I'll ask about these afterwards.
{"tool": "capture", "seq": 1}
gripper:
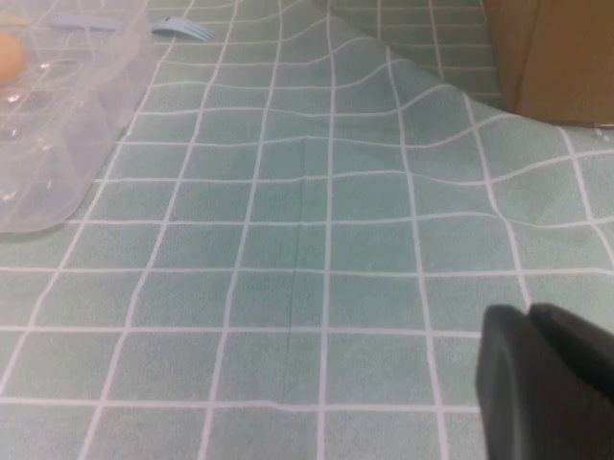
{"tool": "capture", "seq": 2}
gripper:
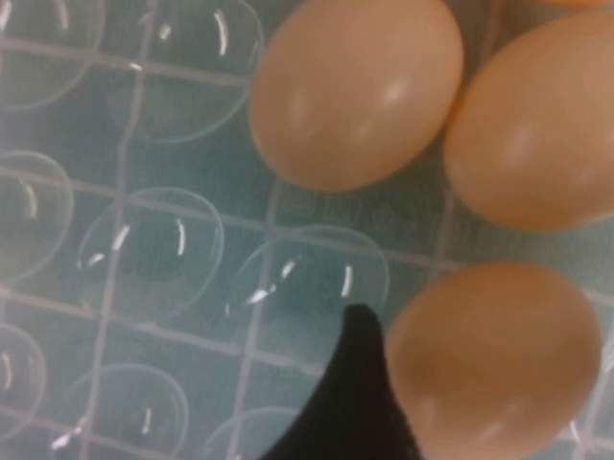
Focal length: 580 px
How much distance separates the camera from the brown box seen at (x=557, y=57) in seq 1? 14 in or so.
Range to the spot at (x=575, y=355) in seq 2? Around 5 in.
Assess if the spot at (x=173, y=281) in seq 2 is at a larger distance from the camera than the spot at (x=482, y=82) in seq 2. yes
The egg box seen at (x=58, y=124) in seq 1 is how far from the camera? Somewhere near 12 in.
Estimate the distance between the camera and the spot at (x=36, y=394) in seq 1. About 10 in.
